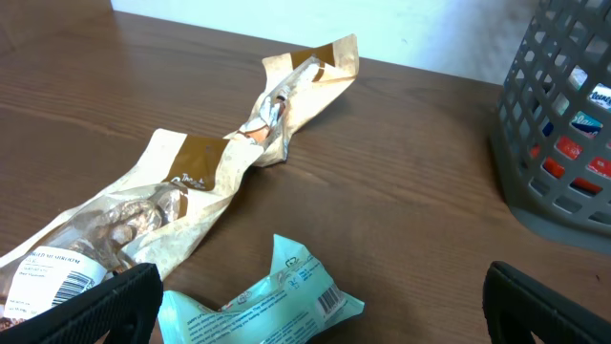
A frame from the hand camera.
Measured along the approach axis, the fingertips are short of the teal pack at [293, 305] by 0.062 metres.
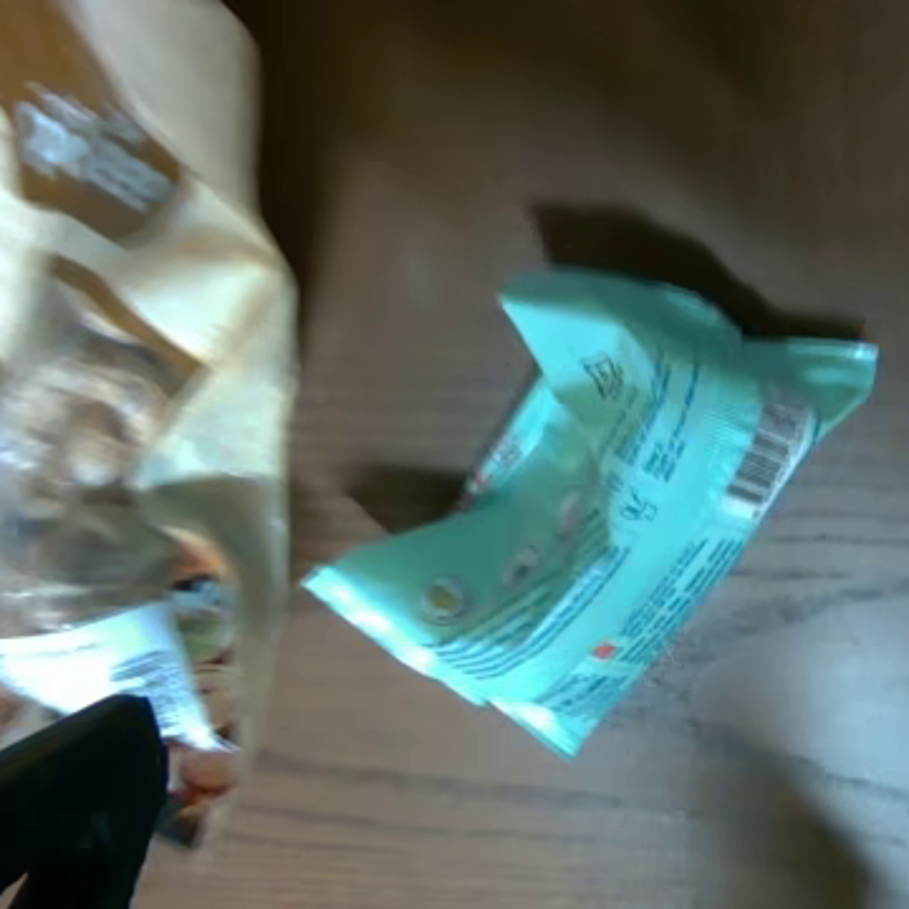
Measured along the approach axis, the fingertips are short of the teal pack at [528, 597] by 0.076 metres.
